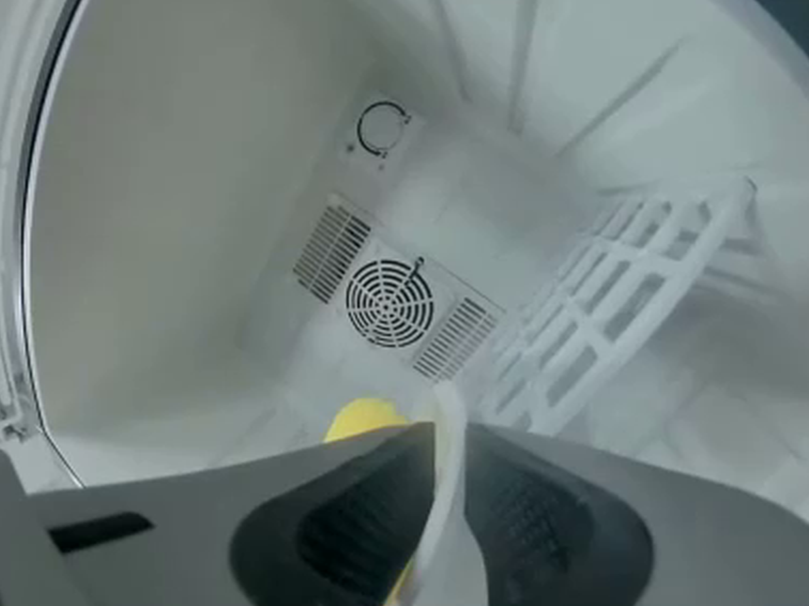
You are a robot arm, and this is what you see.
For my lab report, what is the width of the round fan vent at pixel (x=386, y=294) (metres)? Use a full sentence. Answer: The physical width of the round fan vent at pixel (x=386, y=294) comes out to 0.079 meters.
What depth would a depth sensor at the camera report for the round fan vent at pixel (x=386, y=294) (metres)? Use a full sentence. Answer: The distance between the camera and the round fan vent at pixel (x=386, y=294) comes out to 0.281 meters.
